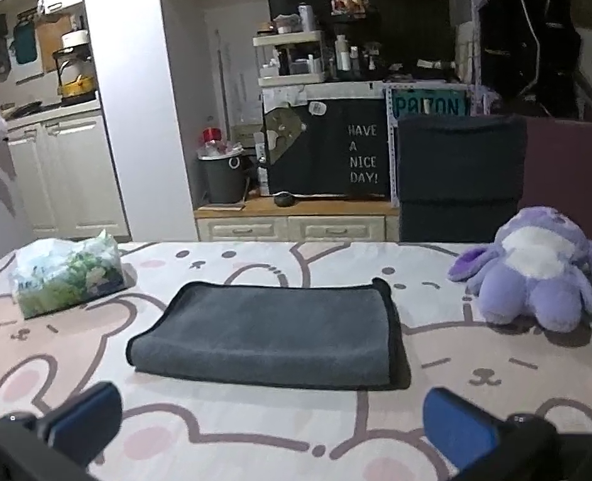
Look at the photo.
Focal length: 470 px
Let me know the depth of the point at (427, 84).

2.02 metres

Say whether the point at (392, 105) sits closer to the lens than the point at (455, 277) does. (yes/no)

no

Compute the depth of the point at (130, 75) in camera coordinates.

2.20 metres

What's nearer the camera in this picture, the point at (129, 59) or the point at (343, 476)?

the point at (343, 476)

How far off is the point at (392, 105) from the point at (343, 476)?

1.95 metres

depth of the point at (379, 285)

0.64 metres

Please determine how far apart the point at (129, 59) and the point at (427, 84) are.

1.46 metres

